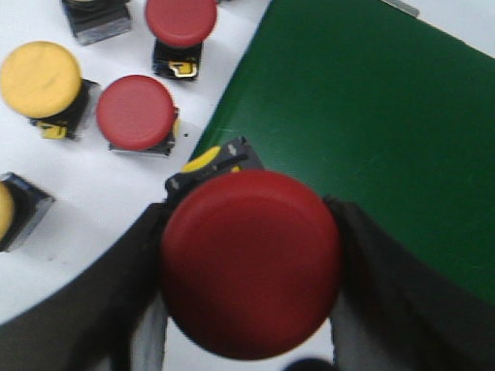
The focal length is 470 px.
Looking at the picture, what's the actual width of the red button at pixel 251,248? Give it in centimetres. 3.8 cm.
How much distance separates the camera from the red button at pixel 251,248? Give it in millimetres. 99 mm.
